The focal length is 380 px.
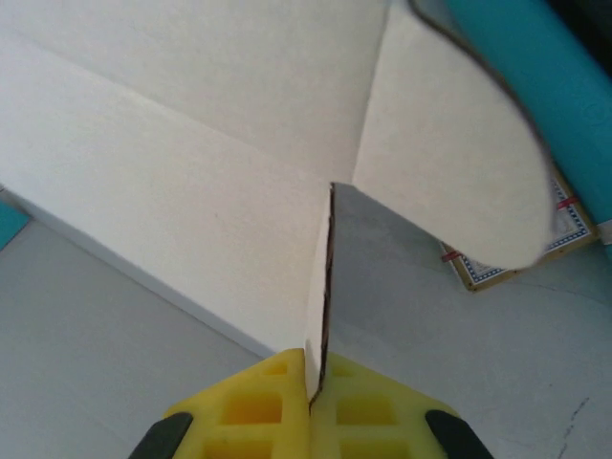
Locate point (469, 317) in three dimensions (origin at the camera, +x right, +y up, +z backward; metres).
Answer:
(0.081, -0.042, -0.181)

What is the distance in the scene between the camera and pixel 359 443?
0.058 metres

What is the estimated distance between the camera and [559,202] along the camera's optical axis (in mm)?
161

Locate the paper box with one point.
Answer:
(191, 182)

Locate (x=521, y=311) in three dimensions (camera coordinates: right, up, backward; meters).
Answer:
(0.104, -0.038, -0.176)

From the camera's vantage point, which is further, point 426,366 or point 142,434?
point 142,434

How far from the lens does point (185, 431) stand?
0.059m

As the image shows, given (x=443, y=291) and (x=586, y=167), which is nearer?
(x=586, y=167)

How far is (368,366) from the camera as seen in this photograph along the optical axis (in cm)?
18.8

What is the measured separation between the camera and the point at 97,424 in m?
0.218

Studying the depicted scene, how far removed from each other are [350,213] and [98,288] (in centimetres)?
16.1

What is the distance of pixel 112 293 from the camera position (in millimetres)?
228

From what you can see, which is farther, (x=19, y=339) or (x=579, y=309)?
(x=19, y=339)

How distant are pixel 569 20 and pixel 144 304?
254 millimetres

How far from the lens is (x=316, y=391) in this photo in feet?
0.223

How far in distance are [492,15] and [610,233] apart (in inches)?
4.28

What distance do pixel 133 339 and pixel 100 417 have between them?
49 mm

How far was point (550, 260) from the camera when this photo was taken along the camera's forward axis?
17.6cm
